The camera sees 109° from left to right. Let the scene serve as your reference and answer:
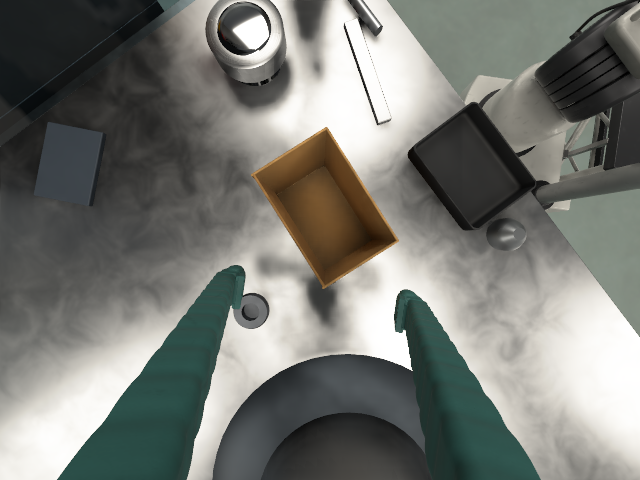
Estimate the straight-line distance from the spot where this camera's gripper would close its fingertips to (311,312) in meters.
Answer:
0.090

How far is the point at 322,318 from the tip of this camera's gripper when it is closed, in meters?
0.094

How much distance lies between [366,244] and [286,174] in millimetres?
160

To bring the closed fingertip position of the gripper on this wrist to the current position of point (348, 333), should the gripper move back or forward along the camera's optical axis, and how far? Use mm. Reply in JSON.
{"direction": "forward", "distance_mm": 76}

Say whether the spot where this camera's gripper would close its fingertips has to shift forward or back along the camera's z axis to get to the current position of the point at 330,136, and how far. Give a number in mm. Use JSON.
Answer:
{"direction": "back", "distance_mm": 44}

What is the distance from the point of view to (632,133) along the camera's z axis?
1.825 feet

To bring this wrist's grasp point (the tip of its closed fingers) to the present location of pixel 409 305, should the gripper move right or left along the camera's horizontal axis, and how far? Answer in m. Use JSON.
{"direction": "right", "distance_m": 0.097}

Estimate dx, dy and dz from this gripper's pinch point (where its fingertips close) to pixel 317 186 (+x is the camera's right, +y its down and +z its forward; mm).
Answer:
(-4, -158, 72)

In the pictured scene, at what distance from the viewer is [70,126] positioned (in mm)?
362

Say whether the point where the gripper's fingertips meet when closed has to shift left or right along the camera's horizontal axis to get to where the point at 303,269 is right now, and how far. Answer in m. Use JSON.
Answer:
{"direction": "left", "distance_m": 0.026}

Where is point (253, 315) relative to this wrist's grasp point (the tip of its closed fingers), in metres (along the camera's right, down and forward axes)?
(-0.108, 0.051, 0.076)

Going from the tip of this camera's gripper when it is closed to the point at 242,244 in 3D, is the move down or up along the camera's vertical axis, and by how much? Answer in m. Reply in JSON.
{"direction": "up", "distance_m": 0.064}

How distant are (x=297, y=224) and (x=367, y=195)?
0.148m

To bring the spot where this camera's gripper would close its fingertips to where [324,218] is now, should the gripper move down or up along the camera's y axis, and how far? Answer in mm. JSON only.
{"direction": "up", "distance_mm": 106}

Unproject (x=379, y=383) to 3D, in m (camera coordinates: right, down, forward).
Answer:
(0.093, 0.223, 0.354)

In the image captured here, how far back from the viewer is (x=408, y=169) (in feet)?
1.214

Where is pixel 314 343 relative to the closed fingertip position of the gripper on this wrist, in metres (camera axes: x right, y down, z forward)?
(-0.009, 0.097, 0.076)

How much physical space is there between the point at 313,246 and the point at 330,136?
6.76 inches

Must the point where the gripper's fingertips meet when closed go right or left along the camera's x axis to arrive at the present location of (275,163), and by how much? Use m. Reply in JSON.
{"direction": "left", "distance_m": 0.049}

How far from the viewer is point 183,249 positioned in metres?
0.370
